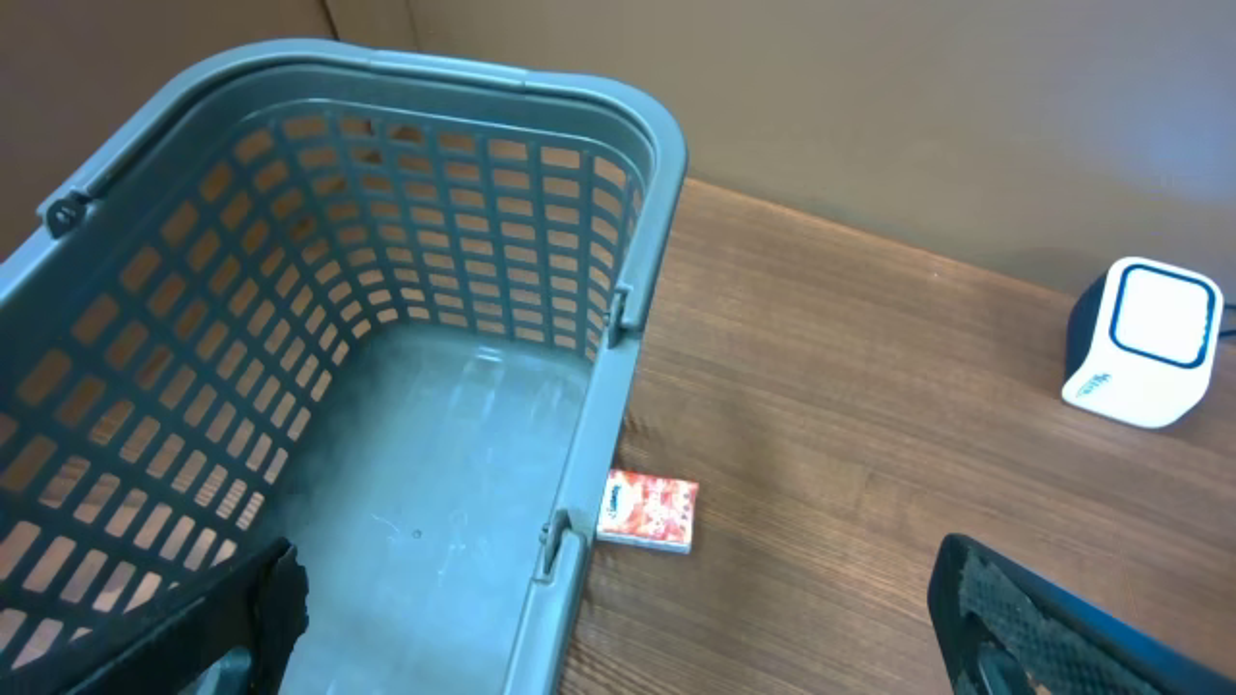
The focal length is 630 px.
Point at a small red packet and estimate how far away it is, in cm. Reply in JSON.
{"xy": [646, 520], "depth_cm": 47.2}
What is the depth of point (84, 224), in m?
0.309
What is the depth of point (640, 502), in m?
0.479
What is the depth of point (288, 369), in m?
0.497
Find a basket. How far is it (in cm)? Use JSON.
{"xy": [329, 280], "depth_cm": 49.6}
